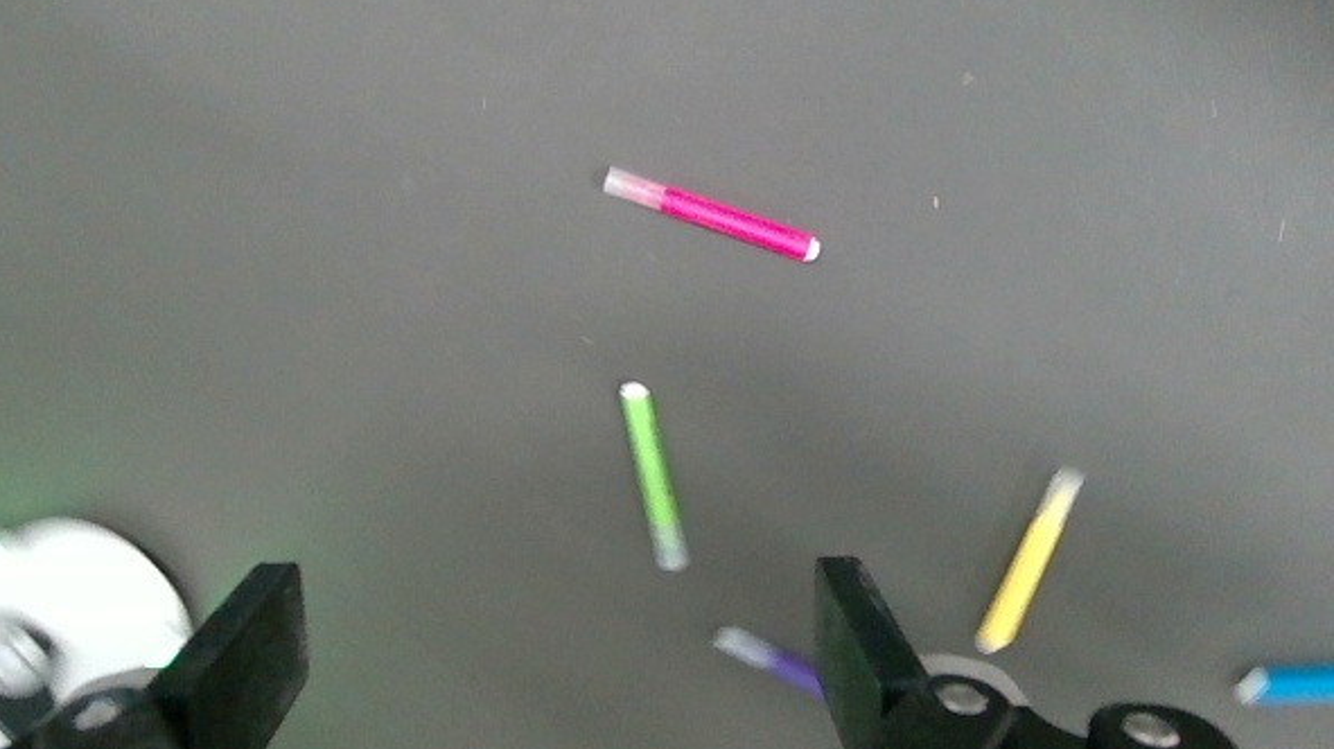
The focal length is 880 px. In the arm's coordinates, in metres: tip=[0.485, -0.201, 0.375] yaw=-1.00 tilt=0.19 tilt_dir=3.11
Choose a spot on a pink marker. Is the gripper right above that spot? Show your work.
Pink marker: pixel (669, 199)
Going straight down, the gripper lands at: (669, 236)
Gap right in the image ≈ 0.001 m
Gap up in the image ≈ 0.024 m
Image right, in the arm's axes = (cos(yaw), sin(yaw)) = (cos(-1.00), sin(-1.00)) = (0.540, -0.841)
Image up, in the arm's axes = (-sin(yaw), cos(yaw)) = (0.841, 0.540)
Move = gap right · image right + gap up · image up = 0.001 · (0.540, -0.841) + 0.024 · (0.841, 0.540) = (0.021, 0.012) m
New position = tip + move = (0.485, -0.201) + (0.021, 0.012) = (0.506, -0.189) m
Length of the move = √(0.021² + 0.012²) = 0.024 m
Lined up (within 0.02 m)? 0.024 ≥ 0.02, so no
